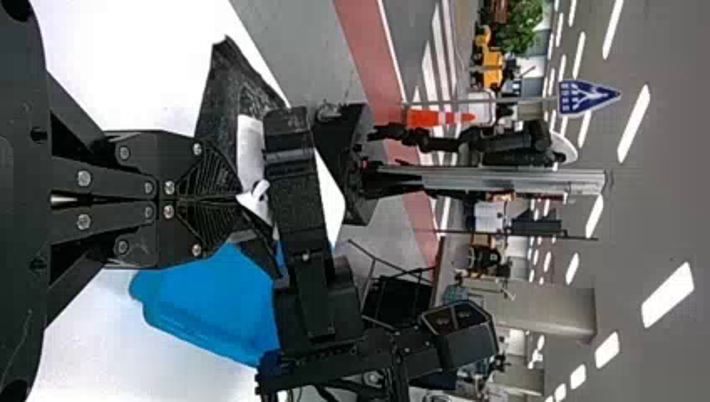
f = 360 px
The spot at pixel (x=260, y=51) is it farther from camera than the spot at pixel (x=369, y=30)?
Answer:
no
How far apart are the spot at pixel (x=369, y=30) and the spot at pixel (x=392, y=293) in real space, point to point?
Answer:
2.21 m
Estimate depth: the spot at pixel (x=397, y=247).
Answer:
4.28 m
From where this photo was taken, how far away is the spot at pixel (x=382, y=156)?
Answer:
2.32 m
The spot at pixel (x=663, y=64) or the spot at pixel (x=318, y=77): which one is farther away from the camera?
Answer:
the spot at pixel (x=663, y=64)
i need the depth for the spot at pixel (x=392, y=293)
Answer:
3.04 m
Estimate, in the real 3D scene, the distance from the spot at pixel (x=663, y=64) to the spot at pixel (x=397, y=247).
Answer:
3.67 m
